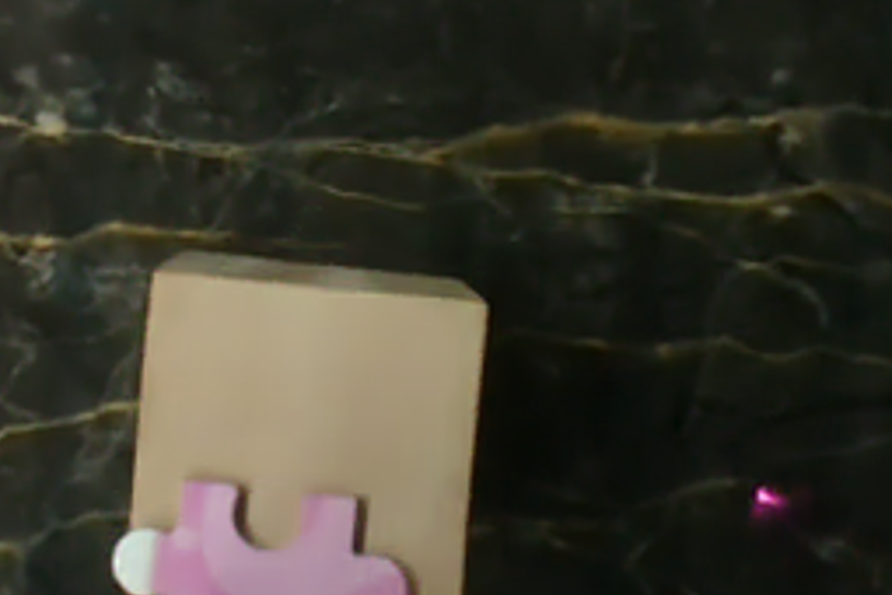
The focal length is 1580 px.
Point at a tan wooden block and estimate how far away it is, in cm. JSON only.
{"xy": [309, 358], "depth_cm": 27.6}
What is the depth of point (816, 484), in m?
0.334
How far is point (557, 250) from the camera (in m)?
0.334
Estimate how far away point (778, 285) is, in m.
0.332
